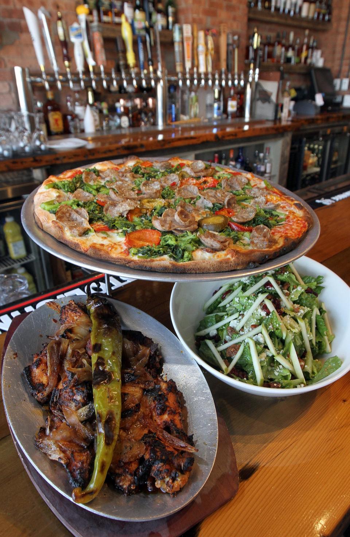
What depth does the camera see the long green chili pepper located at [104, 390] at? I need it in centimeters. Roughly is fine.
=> around 49 cm
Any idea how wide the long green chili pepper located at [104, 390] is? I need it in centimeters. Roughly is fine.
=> around 3 cm
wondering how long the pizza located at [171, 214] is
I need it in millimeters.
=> around 417 mm
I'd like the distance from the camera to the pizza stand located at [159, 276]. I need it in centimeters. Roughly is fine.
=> around 55 cm
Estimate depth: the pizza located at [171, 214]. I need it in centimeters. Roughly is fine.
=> around 70 cm
